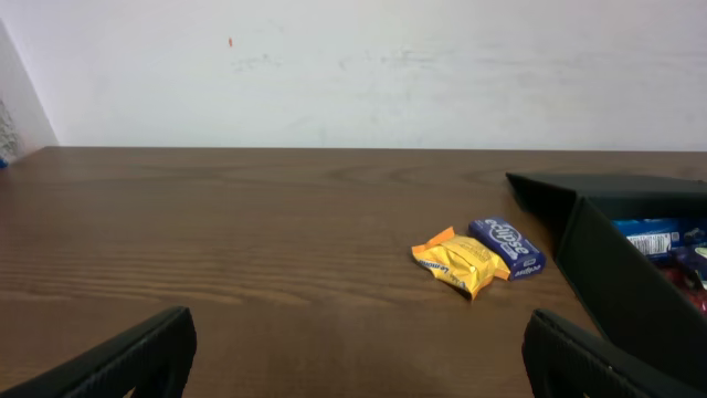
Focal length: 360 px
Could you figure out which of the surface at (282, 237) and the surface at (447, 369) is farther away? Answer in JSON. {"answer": "surface at (282, 237)"}
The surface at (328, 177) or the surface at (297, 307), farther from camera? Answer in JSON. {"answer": "surface at (328, 177)"}
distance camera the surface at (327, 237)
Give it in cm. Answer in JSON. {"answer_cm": 40.2}
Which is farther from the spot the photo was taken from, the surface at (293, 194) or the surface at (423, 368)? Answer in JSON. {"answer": "surface at (293, 194)"}
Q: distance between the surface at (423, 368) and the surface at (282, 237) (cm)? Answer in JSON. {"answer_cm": 20.8}
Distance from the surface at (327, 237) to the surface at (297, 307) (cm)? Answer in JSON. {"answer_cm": 10.3}
